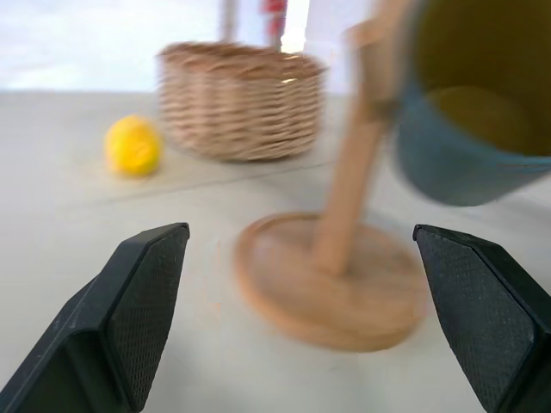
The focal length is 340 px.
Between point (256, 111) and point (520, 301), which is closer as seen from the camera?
point (520, 301)

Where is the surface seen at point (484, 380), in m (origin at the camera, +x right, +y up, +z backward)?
(0.043, -0.036, -0.069)

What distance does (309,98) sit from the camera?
390mm

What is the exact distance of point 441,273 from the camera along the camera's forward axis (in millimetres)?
89

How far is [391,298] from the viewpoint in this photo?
0.206 metres

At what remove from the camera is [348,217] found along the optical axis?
201 mm

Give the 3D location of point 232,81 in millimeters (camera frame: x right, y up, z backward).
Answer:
(-43, 126, -336)

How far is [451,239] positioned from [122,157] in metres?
0.298

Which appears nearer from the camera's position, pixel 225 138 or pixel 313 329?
pixel 313 329

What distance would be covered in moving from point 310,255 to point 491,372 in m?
0.168

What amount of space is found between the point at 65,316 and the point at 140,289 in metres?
0.014

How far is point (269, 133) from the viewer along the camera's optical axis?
374 mm

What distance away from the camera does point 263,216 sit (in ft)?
0.986

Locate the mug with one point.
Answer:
[465, 146]

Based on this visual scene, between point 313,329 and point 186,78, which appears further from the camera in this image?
point 186,78

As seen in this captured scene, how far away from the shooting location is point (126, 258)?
0.071 meters

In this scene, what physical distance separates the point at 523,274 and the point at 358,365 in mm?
124

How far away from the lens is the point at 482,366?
0.231ft
